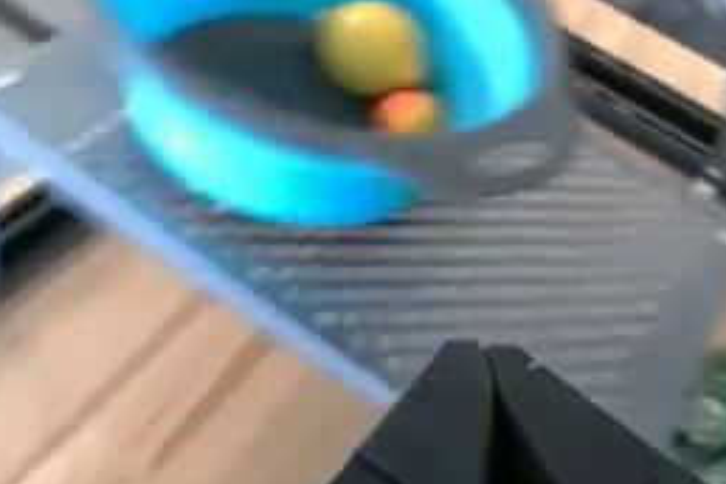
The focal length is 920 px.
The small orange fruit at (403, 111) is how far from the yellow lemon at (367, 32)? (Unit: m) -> 0.042
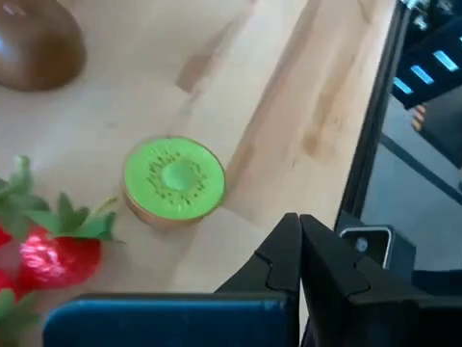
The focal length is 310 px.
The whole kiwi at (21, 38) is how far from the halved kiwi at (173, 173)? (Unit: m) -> 0.091
